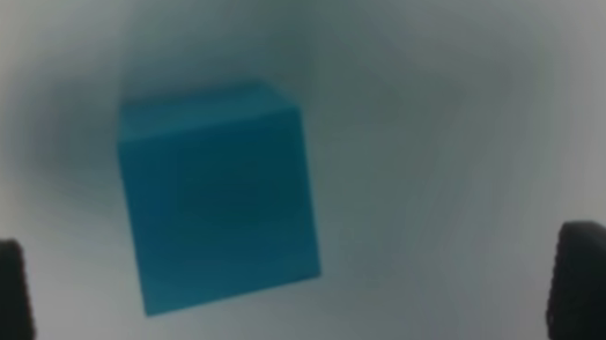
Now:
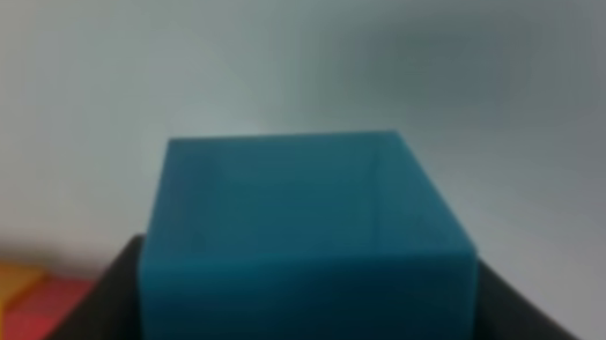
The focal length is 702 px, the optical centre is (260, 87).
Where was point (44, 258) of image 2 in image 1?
on the gripper
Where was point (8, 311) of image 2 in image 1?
on the gripper
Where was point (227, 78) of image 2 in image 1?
out of view
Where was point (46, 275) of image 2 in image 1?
on the gripper
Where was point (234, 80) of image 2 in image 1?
out of view
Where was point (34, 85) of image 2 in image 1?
out of view
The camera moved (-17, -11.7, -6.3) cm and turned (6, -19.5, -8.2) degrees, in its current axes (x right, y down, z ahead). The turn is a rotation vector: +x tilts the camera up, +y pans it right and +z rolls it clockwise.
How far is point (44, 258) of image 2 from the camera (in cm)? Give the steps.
Same point in image 1: it moves with the camera, so can't triangulate
Estimated depth ~ 10.9 cm
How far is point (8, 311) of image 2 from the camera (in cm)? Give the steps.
Same point in image 1: it moves with the camera, so can't triangulate
Estimated depth ~ 9.7 cm
